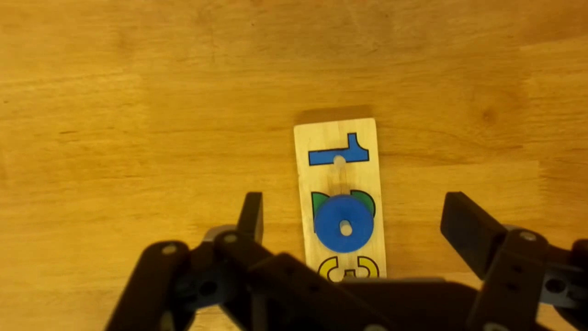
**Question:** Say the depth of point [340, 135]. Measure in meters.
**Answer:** 0.231m.

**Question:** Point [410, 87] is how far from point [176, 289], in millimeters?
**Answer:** Close to 199mm.

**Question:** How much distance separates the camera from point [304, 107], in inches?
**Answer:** Maybe 9.3in.

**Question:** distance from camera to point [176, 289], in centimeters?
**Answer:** The camera is 9.0cm from point [176, 289].

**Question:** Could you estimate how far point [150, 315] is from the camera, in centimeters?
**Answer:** Somewhere near 8.0cm.

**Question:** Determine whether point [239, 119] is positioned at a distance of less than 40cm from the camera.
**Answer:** Yes

